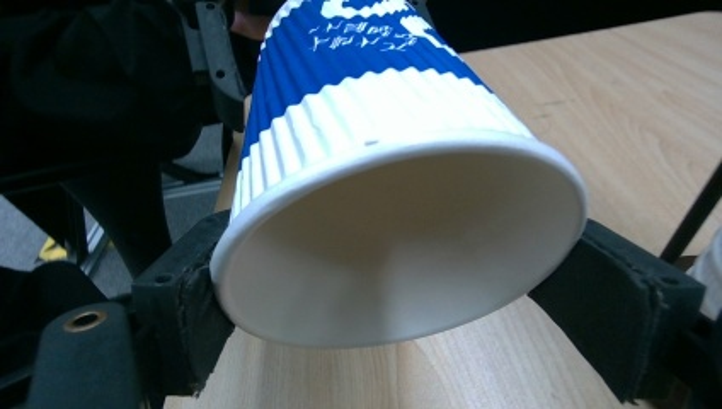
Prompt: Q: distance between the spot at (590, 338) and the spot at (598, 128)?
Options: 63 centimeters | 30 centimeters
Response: 30 centimeters

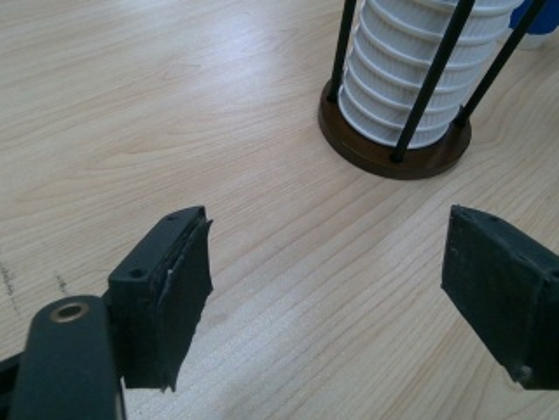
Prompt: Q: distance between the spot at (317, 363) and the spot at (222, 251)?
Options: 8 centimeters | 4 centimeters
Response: 8 centimeters

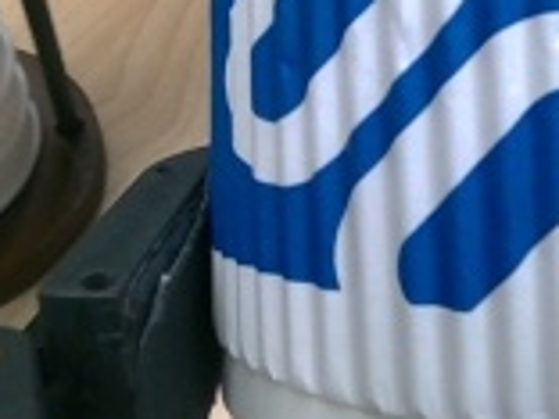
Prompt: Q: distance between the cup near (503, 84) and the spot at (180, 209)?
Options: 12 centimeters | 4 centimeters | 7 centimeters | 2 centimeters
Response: 4 centimeters

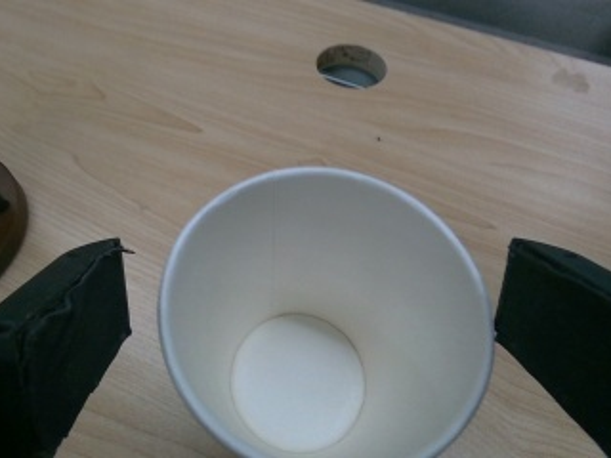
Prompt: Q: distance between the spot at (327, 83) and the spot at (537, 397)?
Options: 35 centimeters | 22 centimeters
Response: 22 centimeters

